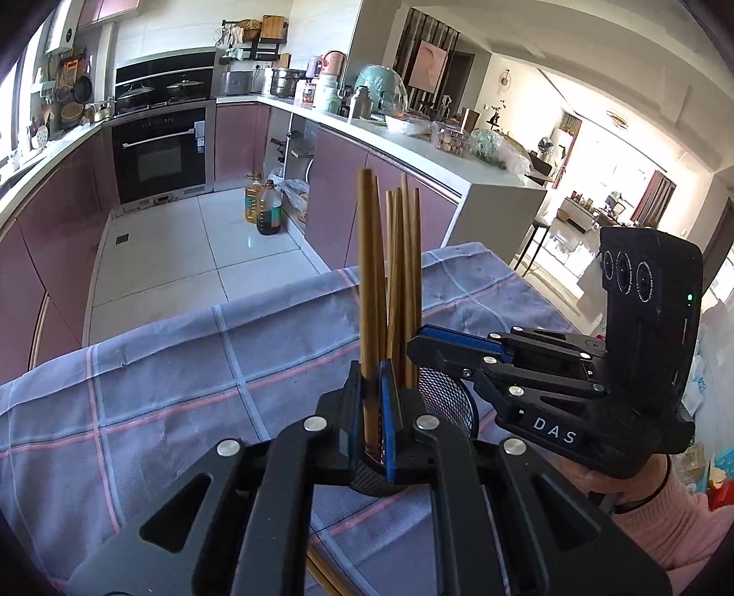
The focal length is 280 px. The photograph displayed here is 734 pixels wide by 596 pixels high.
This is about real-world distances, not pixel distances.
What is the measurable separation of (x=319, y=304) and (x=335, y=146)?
984mm

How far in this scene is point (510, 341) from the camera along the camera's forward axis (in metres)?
0.160

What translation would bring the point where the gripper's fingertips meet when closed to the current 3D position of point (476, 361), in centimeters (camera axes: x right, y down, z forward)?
(5.8, 0.1, 1.2)

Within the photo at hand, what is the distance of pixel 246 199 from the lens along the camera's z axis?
5.438 feet

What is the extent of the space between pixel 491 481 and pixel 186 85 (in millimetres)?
2486

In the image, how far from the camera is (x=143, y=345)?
0.219 meters

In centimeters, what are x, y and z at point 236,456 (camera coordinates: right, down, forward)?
(-3.6, 4.3, 6.1)

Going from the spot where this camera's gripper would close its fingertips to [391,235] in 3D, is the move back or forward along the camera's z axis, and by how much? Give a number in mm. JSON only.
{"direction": "forward", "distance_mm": 32}

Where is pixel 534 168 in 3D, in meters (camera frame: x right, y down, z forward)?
(1.539, -1.196, 2.123)

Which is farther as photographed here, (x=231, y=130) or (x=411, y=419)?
(x=231, y=130)

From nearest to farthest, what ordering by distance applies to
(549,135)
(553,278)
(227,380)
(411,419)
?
1. (411,419)
2. (227,380)
3. (553,278)
4. (549,135)

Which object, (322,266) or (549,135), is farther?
(549,135)

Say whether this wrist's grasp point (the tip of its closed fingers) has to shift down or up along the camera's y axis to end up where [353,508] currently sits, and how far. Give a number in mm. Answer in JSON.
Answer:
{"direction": "down", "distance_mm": 137}

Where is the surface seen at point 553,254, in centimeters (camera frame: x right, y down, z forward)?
(264.9, -59.4, 344.1)

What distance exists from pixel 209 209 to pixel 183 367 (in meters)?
1.996

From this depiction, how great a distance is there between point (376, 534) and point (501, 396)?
0.165 meters

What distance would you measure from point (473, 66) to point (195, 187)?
165.87 inches

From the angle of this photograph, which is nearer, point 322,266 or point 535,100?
point 322,266

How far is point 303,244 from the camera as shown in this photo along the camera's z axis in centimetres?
162.3

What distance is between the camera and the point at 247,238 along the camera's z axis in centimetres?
163.5

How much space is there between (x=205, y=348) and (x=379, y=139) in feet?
2.710

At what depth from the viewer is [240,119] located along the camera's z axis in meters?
1.686

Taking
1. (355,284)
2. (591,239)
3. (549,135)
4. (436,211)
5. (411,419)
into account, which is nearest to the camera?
(411,419)

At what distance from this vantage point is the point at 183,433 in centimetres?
18.4

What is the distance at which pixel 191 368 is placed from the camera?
22.8 centimetres

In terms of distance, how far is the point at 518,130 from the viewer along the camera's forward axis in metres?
4.122

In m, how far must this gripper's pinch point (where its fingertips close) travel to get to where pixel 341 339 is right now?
0.175
